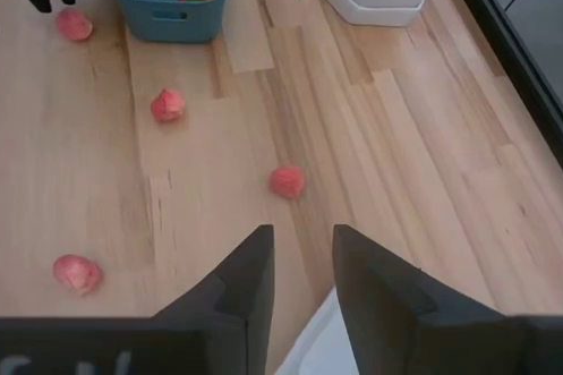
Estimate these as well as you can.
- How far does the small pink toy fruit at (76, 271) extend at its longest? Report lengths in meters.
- Best guess, 0.033 meters.
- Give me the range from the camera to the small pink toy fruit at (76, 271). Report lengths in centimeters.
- Roughly 24.6 centimeters from the viewpoint.
